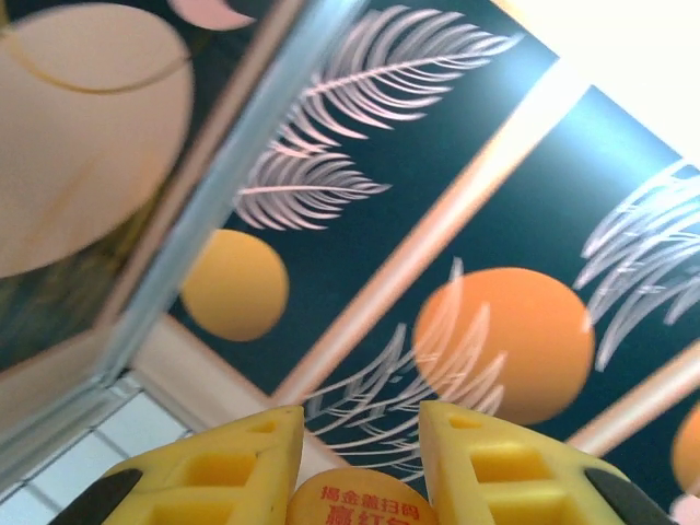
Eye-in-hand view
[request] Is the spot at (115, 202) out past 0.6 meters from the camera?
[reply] Nope
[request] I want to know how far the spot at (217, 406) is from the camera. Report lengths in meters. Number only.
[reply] 0.71
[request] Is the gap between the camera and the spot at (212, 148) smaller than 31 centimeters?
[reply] Nope
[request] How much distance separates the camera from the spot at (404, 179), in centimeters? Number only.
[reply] 55
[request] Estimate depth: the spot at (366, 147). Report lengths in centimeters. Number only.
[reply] 55
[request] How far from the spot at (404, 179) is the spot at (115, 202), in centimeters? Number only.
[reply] 33
